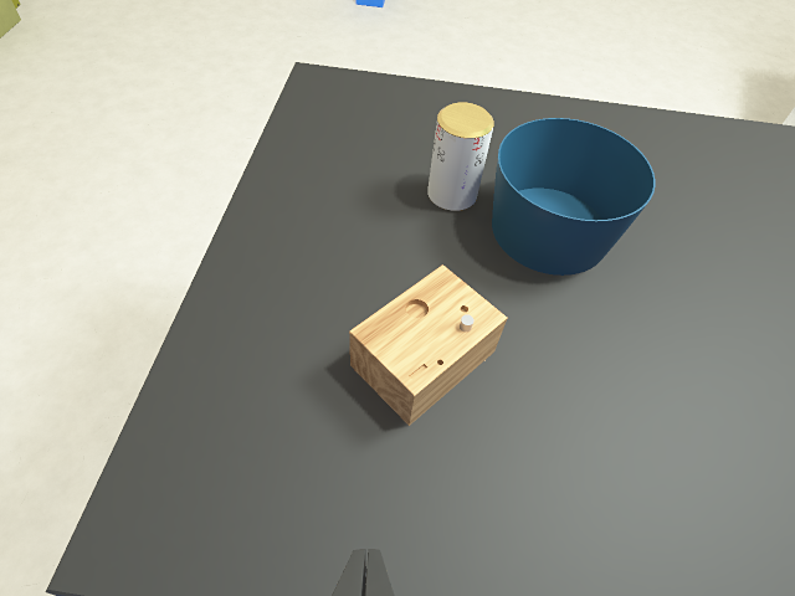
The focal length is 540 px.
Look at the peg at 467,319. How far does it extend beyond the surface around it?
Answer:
0.012m.
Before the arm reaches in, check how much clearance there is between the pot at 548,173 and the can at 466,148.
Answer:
0.014m.
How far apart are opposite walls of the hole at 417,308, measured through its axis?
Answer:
0.023m.
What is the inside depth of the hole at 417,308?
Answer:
0.008m.
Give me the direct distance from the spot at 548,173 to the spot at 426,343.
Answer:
0.344m.
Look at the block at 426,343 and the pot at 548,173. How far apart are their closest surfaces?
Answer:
0.108m.
